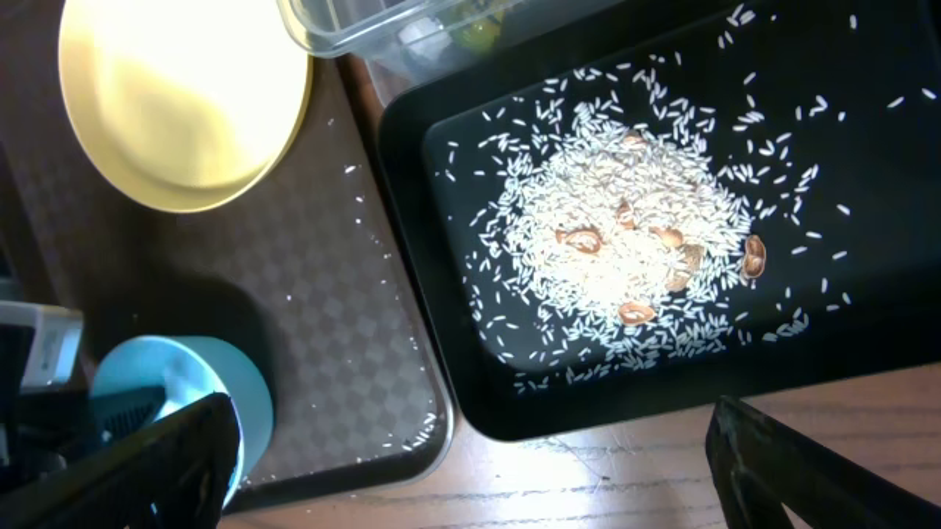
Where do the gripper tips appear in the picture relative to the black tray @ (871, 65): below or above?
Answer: below
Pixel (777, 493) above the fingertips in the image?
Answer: no
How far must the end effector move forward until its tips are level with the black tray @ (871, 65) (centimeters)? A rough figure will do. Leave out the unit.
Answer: 17
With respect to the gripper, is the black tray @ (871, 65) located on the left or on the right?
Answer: right
